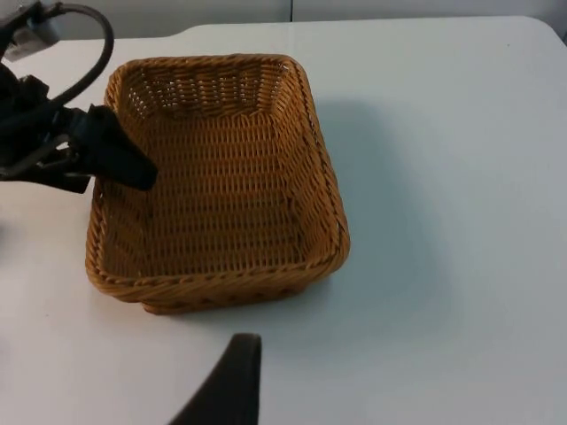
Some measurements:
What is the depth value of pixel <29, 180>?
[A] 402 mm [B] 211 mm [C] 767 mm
[A] 402 mm

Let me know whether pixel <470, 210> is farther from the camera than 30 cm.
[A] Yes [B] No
[A] Yes

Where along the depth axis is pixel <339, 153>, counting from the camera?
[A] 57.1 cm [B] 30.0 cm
[A] 57.1 cm

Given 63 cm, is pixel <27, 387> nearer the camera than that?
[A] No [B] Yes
[B] Yes

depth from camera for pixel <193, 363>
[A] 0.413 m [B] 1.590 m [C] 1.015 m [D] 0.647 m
[A] 0.413 m

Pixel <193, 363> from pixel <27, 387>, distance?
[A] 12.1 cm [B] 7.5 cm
[A] 12.1 cm

